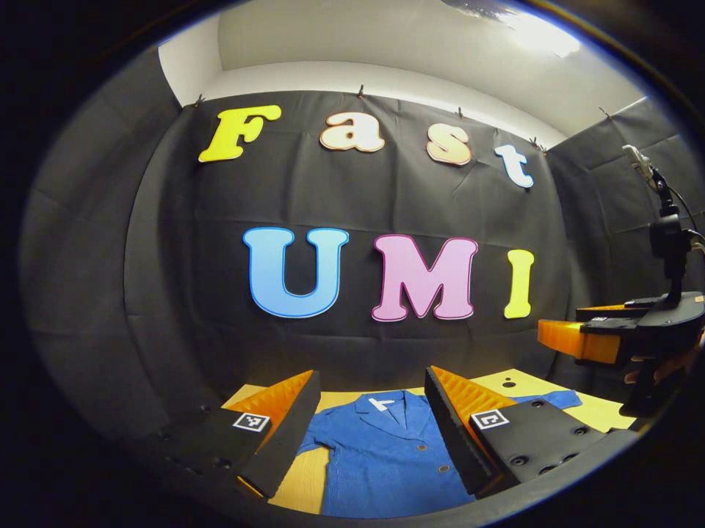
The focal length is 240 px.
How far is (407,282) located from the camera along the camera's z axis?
700mm

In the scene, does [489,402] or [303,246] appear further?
[303,246]

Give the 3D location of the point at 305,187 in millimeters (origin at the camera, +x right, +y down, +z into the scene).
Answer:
(-156, -282, 714)

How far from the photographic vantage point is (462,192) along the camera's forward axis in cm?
70.8

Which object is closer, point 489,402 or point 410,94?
point 489,402

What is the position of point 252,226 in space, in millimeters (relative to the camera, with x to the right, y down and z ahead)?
(-324, -137, 708)

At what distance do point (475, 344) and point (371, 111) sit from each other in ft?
3.469

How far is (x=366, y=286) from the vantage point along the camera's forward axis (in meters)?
0.705

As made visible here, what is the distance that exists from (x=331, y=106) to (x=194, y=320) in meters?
1.049

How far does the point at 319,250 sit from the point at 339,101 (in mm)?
698

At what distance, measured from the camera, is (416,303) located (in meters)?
0.697

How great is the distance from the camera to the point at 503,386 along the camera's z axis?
0.598m

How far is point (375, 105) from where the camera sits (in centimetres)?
73.0

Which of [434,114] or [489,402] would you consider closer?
[489,402]

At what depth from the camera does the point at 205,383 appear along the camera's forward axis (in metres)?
0.659

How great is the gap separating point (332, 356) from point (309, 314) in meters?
0.176

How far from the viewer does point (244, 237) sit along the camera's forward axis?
706 millimetres

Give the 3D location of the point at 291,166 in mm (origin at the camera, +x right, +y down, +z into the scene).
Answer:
(-212, -373, 715)

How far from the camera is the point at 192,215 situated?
71.2cm

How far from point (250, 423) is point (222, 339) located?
31.11 inches

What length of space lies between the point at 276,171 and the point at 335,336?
0.651m
